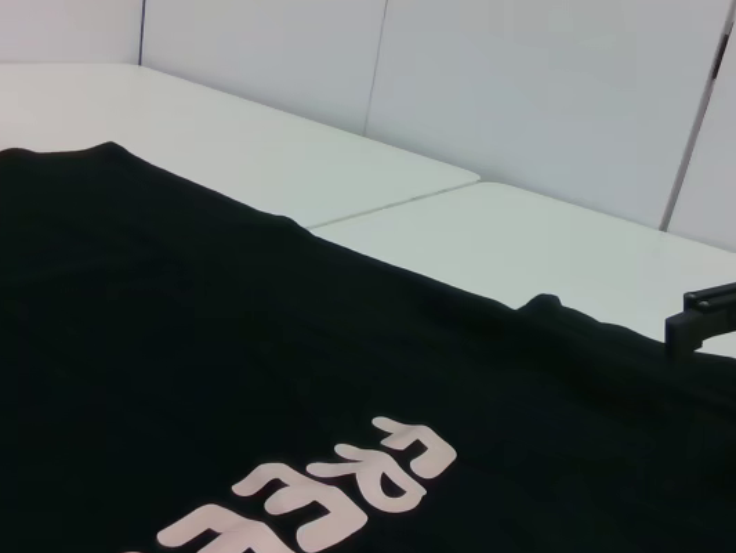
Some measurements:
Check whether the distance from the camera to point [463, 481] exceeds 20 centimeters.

yes

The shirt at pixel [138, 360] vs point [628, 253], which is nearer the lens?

shirt at pixel [138, 360]

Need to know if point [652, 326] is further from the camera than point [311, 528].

yes

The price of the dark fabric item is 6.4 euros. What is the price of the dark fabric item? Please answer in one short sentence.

The price of the dark fabric item is 6.4 euros.

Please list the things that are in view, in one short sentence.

A black garment with pale lettering, white tabletops, white upright panels and part of a black mechanical device are in view.

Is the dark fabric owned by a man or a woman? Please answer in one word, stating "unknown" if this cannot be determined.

Unknown

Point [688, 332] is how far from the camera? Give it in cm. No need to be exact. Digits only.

41

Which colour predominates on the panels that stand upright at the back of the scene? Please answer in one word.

White

